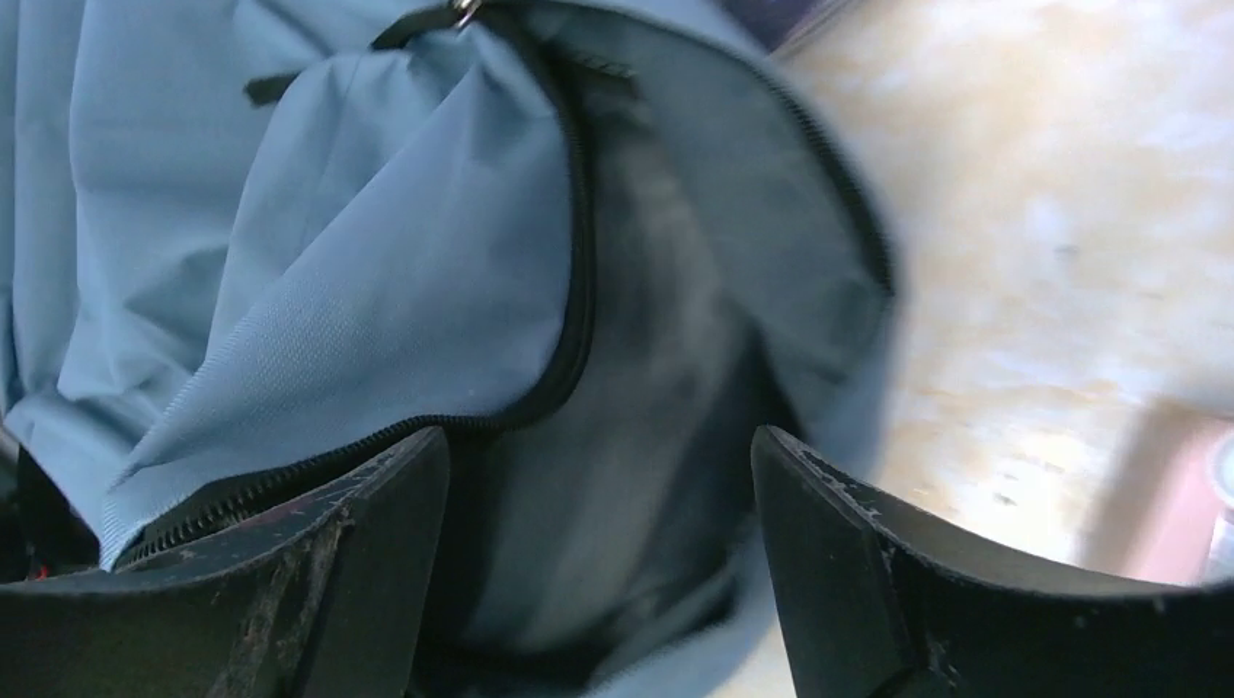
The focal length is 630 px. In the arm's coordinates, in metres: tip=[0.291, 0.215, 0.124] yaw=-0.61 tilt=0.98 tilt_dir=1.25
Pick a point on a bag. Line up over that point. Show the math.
Bag: pixel (486, 221)
Going straight down, the gripper lands at: (691, 422)
Gap right in the picture: about -0.061 m
Gap up in the picture: about 0.068 m
Picture right, in the arm's axes = (cos(yaw), sin(yaw)) = (cos(-0.61), sin(-0.61)) = (0.820, -0.573)
Picture up, in the arm's axes = (-sin(yaw), cos(yaw)) = (0.573, 0.820)
Move = gap right * picture right + gap up * picture up = -0.061 * (0.820, -0.573) + 0.068 * (0.573, 0.820) = (-0.011, 0.091) m
Target = tip + move = (0.291, 0.215) + (-0.011, 0.091) = (0.280, 0.306) m
Distance to move = sqrt((-0.011)^2 + 0.091^2) = 0.092 m
Lined up before moving (within 0.02 m)? 0.092 >= 0.02, so no
